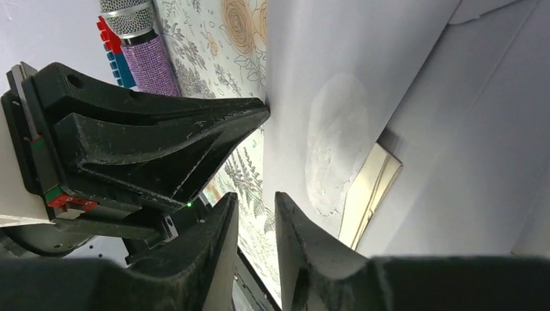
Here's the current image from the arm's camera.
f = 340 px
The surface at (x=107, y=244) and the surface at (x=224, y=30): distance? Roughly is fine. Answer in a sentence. In the real scene, the surface at (x=107, y=244) and the surface at (x=224, y=30) are separated by 0.39 metres, point to point.
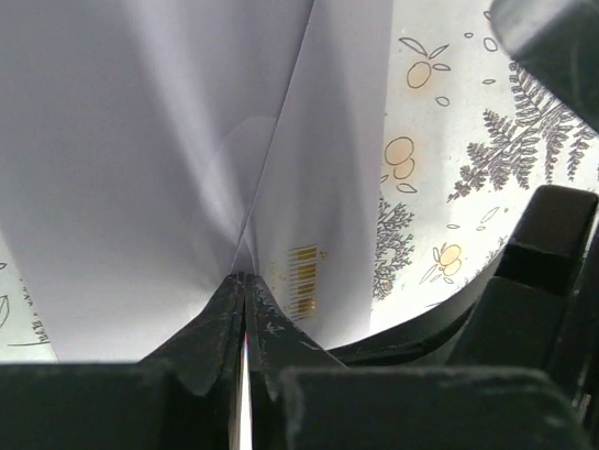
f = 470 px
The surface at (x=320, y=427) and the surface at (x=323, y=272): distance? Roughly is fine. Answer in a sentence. In the real scene, the surface at (x=320, y=427) and the surface at (x=323, y=272) are separated by 0.13 metres, point to point.
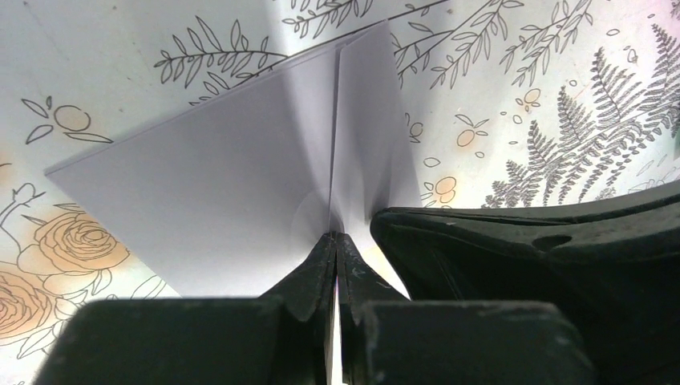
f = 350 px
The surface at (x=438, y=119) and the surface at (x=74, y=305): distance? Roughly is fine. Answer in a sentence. In the real scene, the surface at (x=438, y=119) and the surface at (x=74, y=305) are separated by 0.15 metres, point to point.
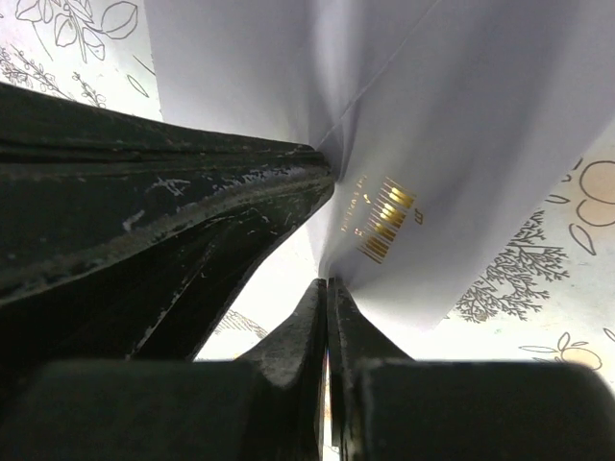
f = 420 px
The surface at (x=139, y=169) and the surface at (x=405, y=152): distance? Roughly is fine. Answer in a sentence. In the real scene, the surface at (x=139, y=169) and the surface at (x=405, y=152) are separated by 0.06 metres, point to point.
